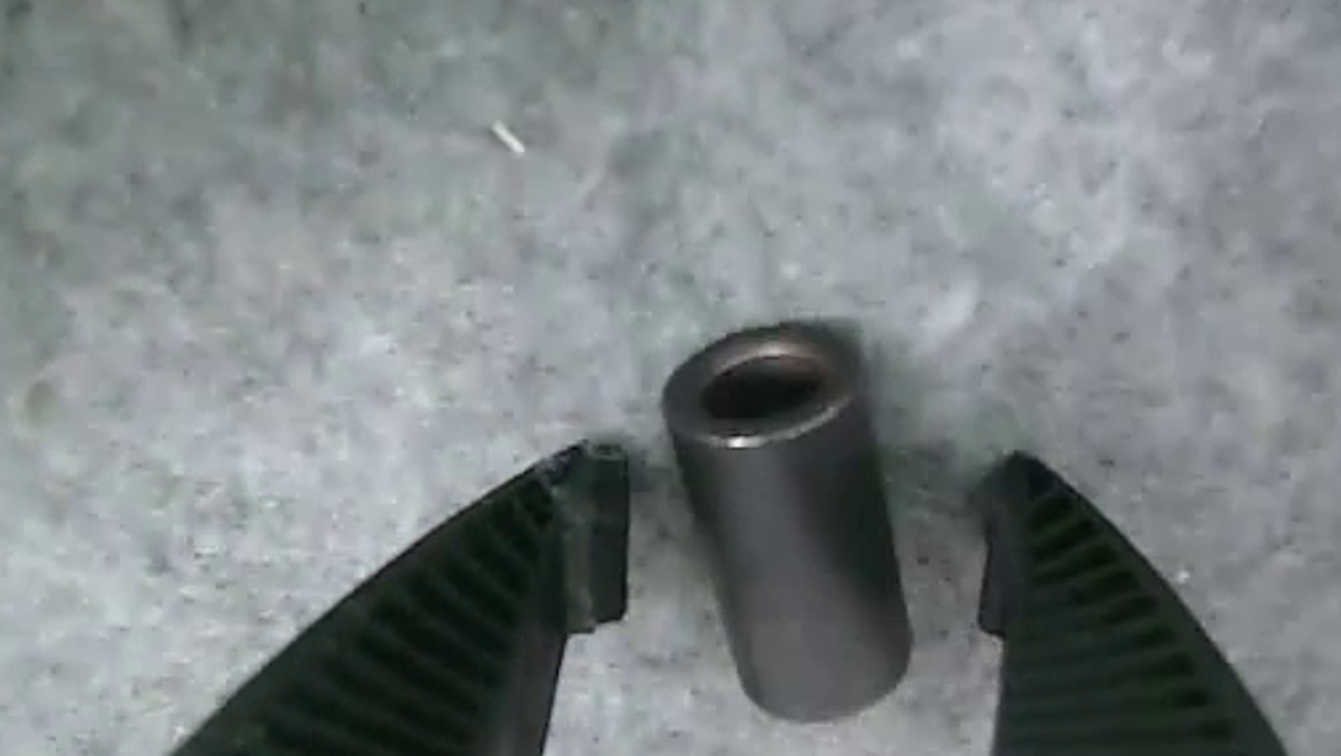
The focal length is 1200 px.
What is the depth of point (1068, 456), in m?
0.116
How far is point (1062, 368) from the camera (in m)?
0.112
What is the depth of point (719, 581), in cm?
11.2
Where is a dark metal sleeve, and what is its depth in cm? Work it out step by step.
Pixel: (788, 549)
Opposite edges: (751, 327), (829, 719)
Span in pixels = √((829 − 751)² + (719 − 327)²) = 400 px
Actual span ≈ 3.8 cm
Depth = focal length × actual span / span in pixels = 1200 × 3.8 / 400 = 11.4 cm
